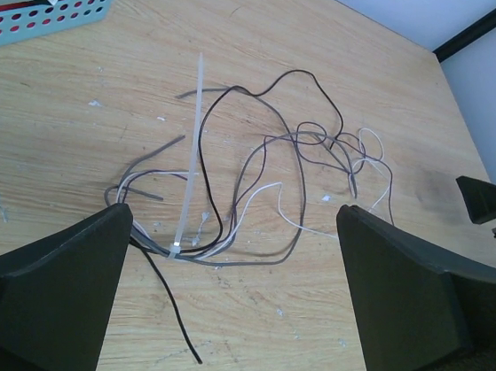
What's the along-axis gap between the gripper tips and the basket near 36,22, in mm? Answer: 217 mm
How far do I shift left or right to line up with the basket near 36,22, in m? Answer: Left by 0.167 m
